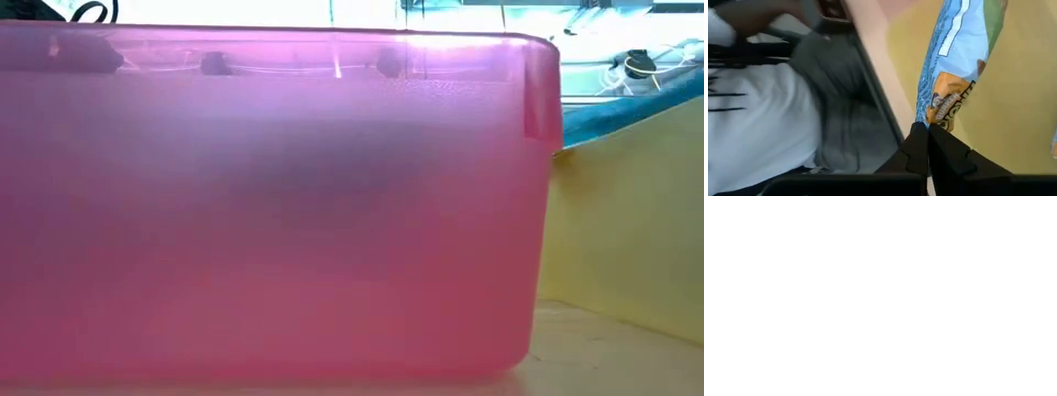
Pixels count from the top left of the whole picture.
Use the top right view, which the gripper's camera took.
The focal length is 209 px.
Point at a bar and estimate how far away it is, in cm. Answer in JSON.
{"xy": [957, 56], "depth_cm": 10.7}
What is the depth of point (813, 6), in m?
0.231
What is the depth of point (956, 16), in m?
0.110
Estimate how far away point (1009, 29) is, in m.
0.182
